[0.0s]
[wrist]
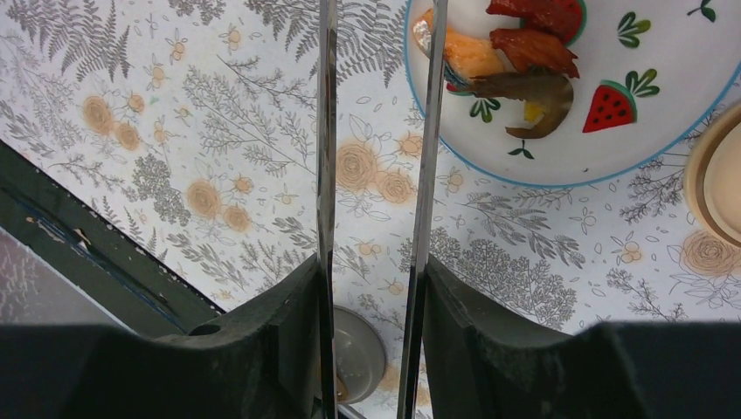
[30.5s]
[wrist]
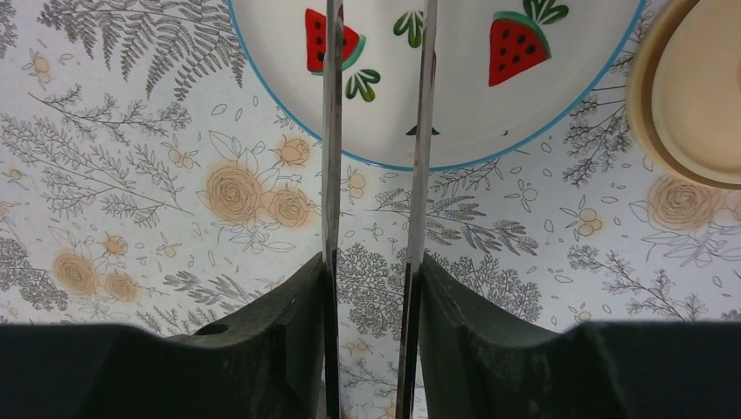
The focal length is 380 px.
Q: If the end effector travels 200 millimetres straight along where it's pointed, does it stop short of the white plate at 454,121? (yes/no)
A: No
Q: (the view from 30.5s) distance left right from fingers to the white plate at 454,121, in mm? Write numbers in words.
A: Right forty-six millimetres
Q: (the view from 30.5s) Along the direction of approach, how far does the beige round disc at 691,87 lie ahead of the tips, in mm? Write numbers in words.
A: Eighty-five millimetres
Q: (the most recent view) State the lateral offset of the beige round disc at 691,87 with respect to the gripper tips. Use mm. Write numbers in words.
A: Right one hundred fifty-eight millimetres
